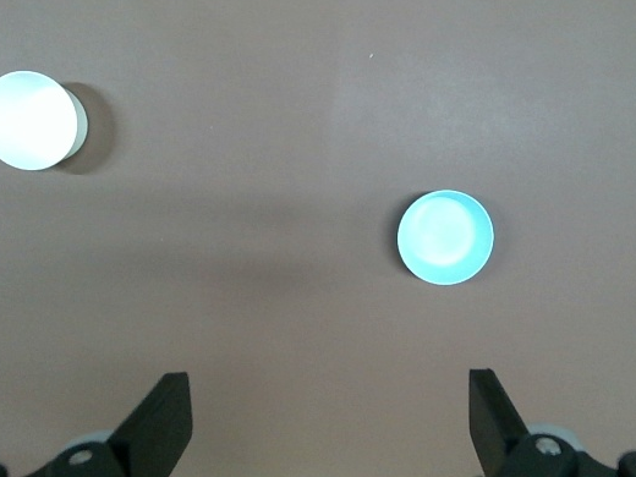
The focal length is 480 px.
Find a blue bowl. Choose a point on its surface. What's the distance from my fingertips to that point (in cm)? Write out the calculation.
Where the fingertips would meet: pixel (330, 378), depth ≈ 16.4 cm
Blue bowl: pixel (445, 237), depth ≈ 62.6 cm
Forward = object depth - fingertip depth = 62.6 - 16.4 = 46.2 cm
Right of the fingertips ≈ 12.2 cm
Down from the fingertips ≈ -1.8 cm
Total distance = sqrt(forward^2 + right^2 + down^2) = sqrt(46.2^2 + 12.2^2 + (-1.8)^2) = 47.8 cm
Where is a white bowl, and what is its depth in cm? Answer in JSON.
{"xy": [32, 121], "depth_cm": 59.7}
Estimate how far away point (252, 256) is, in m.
0.638
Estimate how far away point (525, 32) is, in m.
0.599
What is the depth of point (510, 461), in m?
0.103
